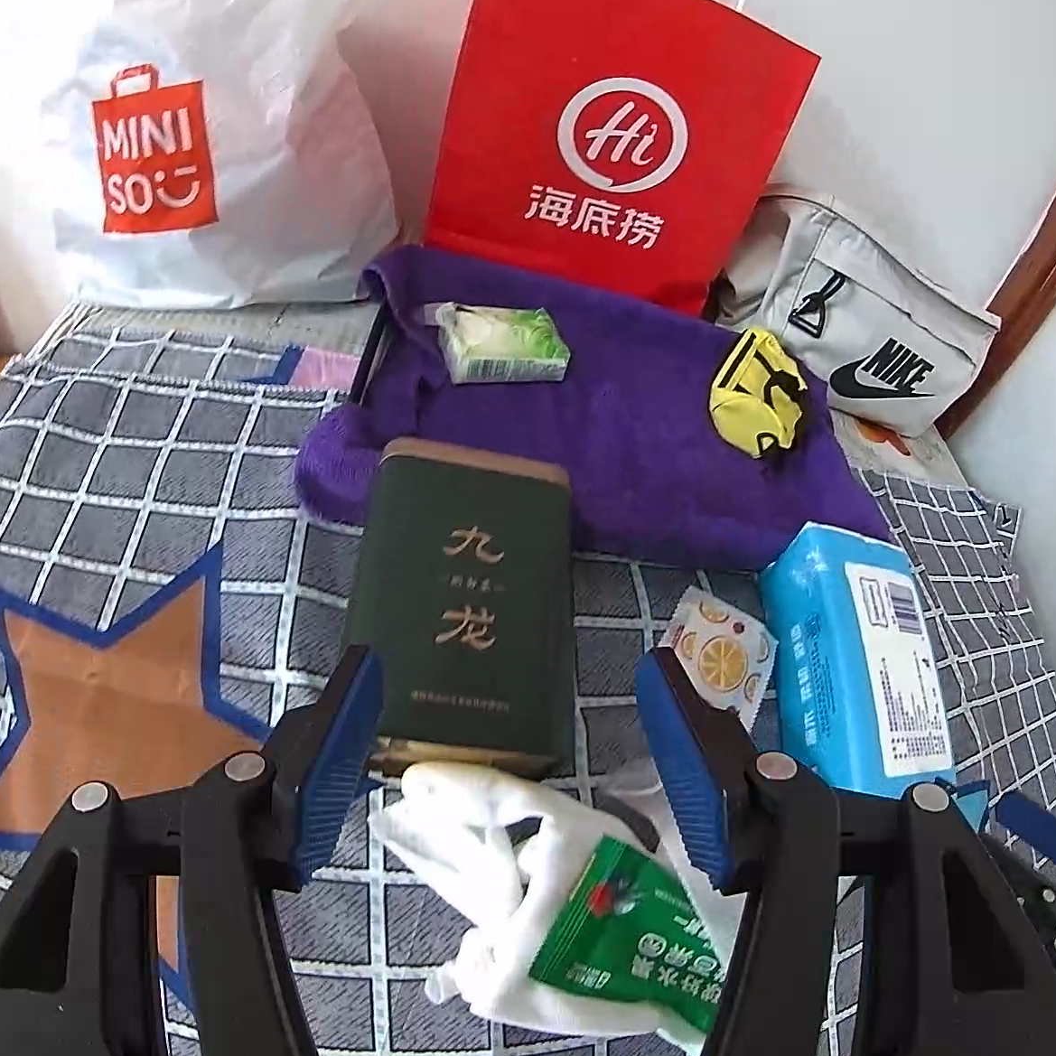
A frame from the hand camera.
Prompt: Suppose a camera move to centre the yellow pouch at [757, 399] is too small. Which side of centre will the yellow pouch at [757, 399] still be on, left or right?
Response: right

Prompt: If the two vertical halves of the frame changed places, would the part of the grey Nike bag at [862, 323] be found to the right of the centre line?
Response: no

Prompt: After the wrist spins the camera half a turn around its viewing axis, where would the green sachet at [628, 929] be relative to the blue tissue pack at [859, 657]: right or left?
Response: right

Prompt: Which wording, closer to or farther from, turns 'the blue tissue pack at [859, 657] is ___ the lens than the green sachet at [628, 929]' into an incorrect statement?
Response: closer to

